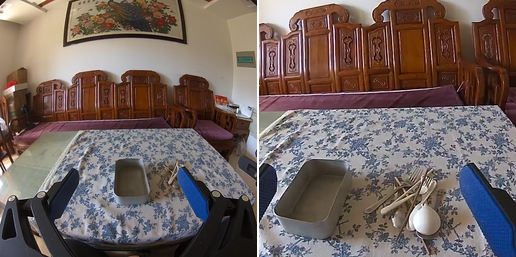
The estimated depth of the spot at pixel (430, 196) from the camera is 49.4 centimetres.
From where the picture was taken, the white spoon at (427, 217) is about 40.7 centimetres away.
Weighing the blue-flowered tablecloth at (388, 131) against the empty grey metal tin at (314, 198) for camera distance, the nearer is the empty grey metal tin.
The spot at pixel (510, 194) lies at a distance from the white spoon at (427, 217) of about 21.8 centimetres.
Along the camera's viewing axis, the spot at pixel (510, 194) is 45.7 centimetres out.
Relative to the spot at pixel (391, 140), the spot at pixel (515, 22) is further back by 58.4 centimetres.
